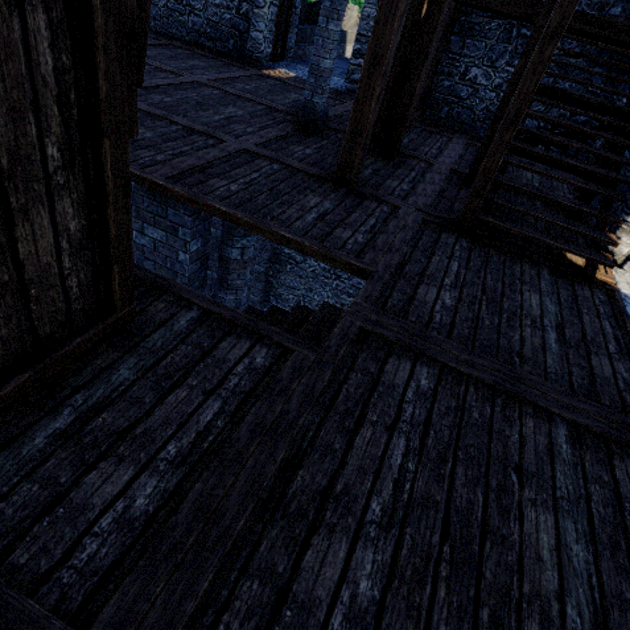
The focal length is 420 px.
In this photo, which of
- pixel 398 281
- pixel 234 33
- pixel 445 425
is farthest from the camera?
pixel 234 33

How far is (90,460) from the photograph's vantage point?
2.36 m

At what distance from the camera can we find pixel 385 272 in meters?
4.59

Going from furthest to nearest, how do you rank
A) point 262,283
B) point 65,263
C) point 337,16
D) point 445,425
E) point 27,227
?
1. point 262,283
2. point 337,16
3. point 445,425
4. point 65,263
5. point 27,227

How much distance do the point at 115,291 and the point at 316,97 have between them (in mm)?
6834

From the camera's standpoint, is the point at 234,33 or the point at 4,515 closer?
the point at 4,515

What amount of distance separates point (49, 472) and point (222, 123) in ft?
22.4

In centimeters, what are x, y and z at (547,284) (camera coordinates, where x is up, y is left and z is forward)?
(39, -295, 534)

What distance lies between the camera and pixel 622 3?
9.28m

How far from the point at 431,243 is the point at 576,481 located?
330 centimetres

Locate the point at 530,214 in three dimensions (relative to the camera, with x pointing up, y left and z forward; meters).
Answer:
(1.41, -3.00, 5.83)

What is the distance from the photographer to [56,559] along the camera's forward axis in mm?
1977

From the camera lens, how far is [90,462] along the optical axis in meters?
2.35

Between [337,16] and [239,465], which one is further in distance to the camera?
[337,16]

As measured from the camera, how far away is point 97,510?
2.17 metres

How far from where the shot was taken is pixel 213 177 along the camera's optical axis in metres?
5.64

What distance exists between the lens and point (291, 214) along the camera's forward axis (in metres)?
5.27

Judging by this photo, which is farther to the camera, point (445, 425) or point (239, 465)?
point (445, 425)

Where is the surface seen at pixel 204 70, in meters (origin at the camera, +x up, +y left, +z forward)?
(6.28, 2.84, 10.63)

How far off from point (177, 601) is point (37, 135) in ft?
7.18

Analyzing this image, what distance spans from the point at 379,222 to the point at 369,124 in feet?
4.51

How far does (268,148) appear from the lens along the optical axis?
7.04m

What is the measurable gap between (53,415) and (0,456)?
12.4 inches
